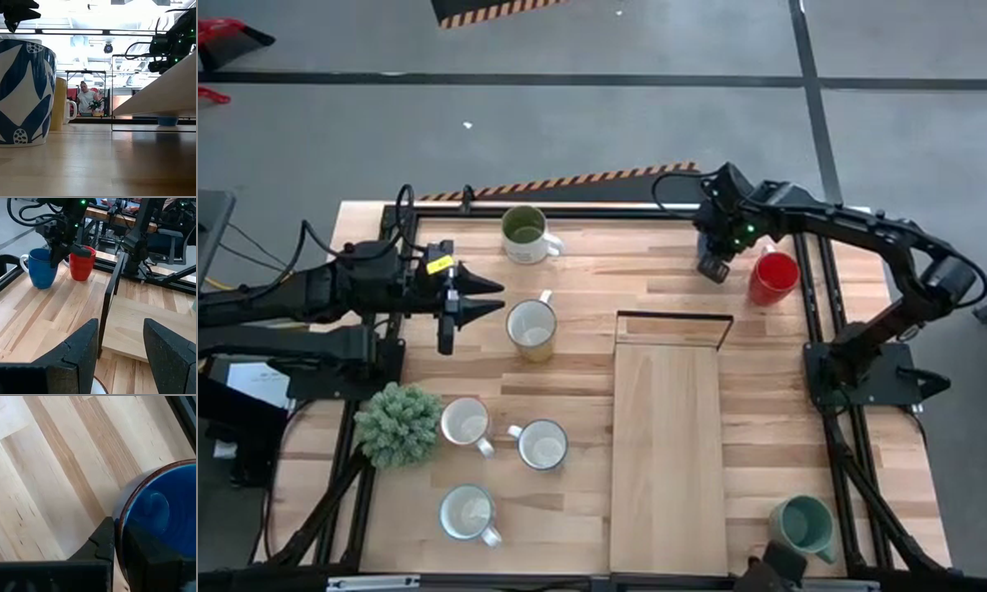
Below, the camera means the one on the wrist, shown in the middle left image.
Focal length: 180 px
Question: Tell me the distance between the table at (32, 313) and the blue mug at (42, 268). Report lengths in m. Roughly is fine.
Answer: ~0.13 meters

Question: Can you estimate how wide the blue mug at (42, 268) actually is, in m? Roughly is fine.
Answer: ~0.08 meters

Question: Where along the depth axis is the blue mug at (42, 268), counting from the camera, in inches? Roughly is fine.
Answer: ~21 inches

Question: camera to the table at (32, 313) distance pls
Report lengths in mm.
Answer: ~486 millimeters

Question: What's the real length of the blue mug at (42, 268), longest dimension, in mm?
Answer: ~127 millimeters

